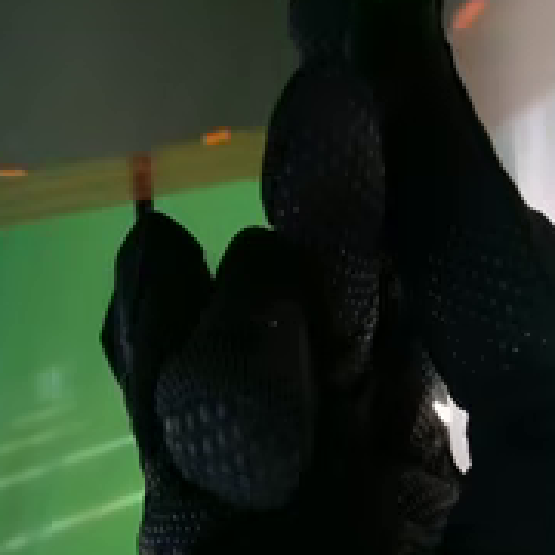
Find the depth of the point at (137,174). I need it in meters. Round it. Answer in JSON.
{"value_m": 0.32}
What's the camera depth reading for the point at (94,491)? I need it in meters. Round it. Answer in JSON.
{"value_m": 1.17}
what depth is the point at (4,362) at
I need it in meters. Round it. Answer in JSON.
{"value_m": 1.11}
How far are the point at (4,454) and the point at (208,146) from each other? I need it in meters. Round it. Answer in JSON.
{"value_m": 1.18}
